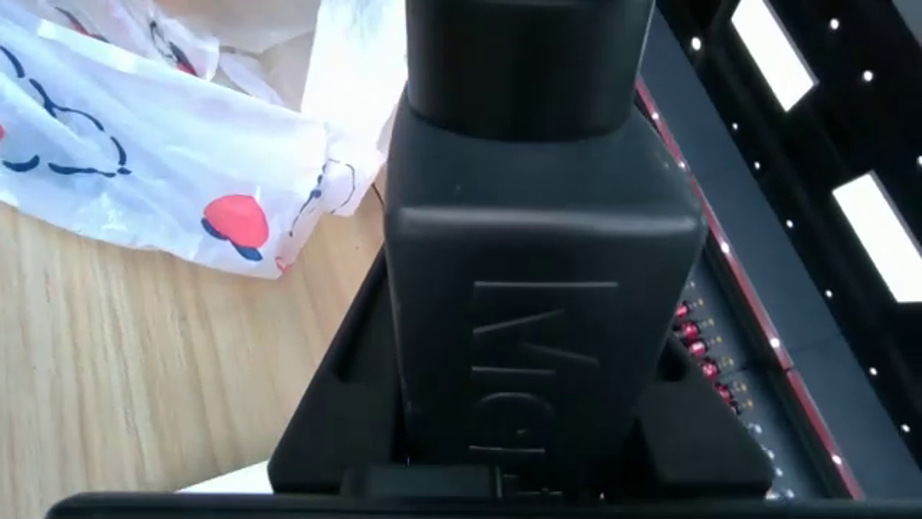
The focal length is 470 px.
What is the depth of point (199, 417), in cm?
18.4
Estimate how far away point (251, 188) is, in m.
0.201
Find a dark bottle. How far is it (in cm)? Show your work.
Location: (545, 229)
Opposite edges: (386, 243), (702, 243)
Size in the image = 702 - 386 = 316 px
Physical size ≈ 3.3 cm
Distance from the camera = focal length × physical size / size in the image = 470 × 3.3 / 316 = 4.9 cm
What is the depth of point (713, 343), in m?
1.822
